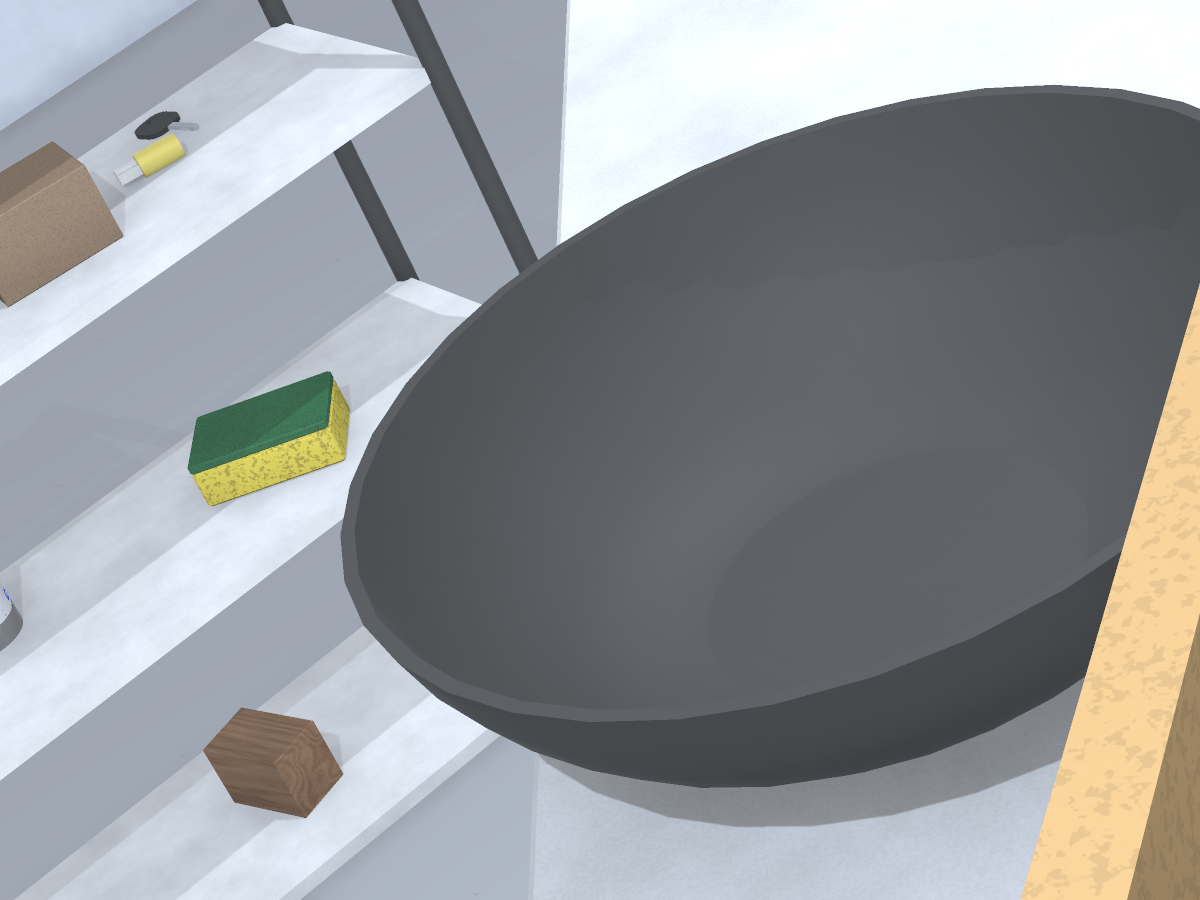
Along the camera's viewing axis, the bowl at (797, 444) is 61 cm out.
The estimated depth of the surface at (812, 599) from the camera is 57 cm.
Looking through the camera, the surface at (990, 327) is about 60 cm away.
The surface at (327, 560) lies at roughly 215 cm from the camera.
